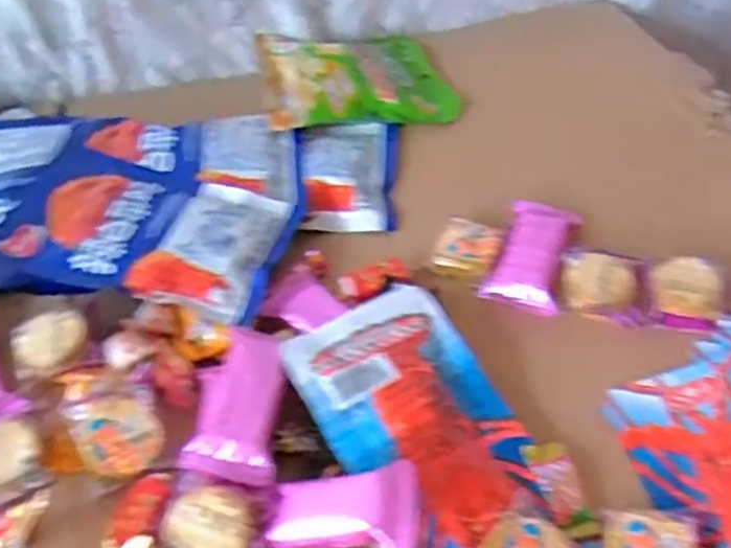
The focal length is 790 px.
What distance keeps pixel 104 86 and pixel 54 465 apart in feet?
1.220

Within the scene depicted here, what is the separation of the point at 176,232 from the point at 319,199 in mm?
107

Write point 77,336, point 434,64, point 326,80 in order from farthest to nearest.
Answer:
point 434,64 > point 326,80 > point 77,336

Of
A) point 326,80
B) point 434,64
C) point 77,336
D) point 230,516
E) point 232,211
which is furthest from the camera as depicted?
point 434,64

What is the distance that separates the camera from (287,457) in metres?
0.436

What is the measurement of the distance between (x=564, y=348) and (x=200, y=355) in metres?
0.218

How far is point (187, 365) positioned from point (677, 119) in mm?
404

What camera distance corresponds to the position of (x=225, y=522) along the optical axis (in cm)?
39.0

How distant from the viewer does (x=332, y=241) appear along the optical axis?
55.4 cm

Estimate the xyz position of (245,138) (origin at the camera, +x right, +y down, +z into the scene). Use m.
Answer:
(-0.090, -0.101, 0.590)

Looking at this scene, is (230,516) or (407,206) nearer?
(230,516)

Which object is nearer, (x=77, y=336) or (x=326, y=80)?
(x=77, y=336)

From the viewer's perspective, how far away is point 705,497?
0.409 meters

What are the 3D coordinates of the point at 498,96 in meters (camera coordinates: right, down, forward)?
(0.110, -0.146, 0.655)

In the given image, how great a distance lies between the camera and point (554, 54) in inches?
27.23

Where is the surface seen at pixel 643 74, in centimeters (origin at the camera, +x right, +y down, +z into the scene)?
(22.8, -16.3, 65.0)

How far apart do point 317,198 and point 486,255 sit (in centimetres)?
13.1

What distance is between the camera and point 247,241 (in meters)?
0.519

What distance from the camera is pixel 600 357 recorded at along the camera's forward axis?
1.542 feet

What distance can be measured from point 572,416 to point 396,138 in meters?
0.270

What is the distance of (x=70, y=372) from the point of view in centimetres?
45.2

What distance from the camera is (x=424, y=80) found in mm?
643

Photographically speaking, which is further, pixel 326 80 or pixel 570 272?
pixel 326 80
